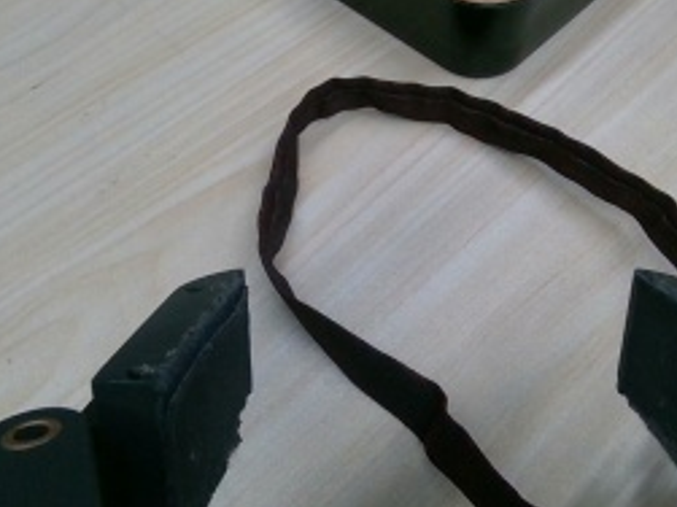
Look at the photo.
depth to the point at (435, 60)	8.1 in.
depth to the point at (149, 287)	7.0 in.
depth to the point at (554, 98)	7.7 in.
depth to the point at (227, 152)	7.8 in.
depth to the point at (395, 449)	5.8 in.
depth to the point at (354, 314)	6.5 in.
